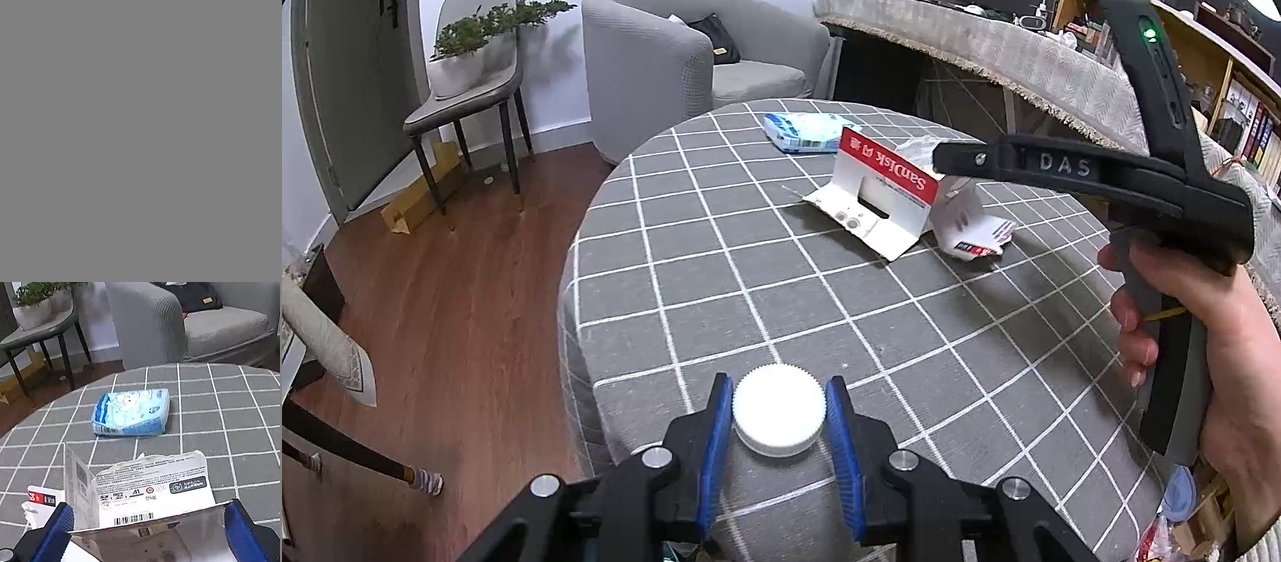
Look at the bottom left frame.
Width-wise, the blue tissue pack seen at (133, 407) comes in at 3.0 inches.
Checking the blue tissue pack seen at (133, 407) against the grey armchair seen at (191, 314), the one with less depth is the blue tissue pack.
